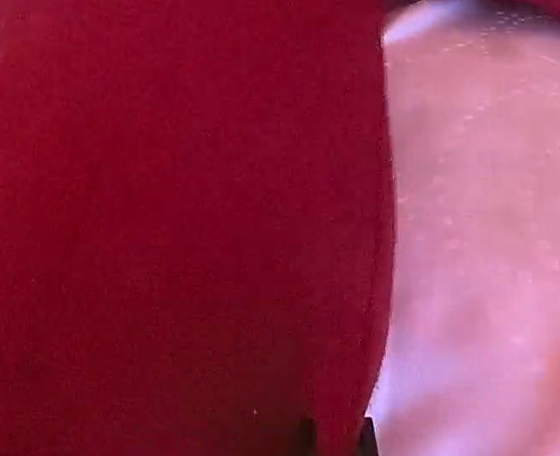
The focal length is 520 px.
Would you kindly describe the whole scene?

This is a very close view in which a plain, smooth-looking surface fills the left and middle of the frame. To the right of its curved edge is a blurry, paler pinkish area with lighter patches, and two small dark tips show at the bottom edge.

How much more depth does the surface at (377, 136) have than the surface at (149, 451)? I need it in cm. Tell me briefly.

Just about 4.7 cm.

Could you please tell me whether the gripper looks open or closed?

It appears to be at least slightly open, as there is a gap between the two dark tips at the bottom edge.

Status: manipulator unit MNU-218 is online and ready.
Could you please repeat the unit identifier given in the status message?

MNU-218

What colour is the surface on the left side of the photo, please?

Deep red

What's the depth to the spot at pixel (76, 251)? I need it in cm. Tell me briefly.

Looks like 15.6 cm.

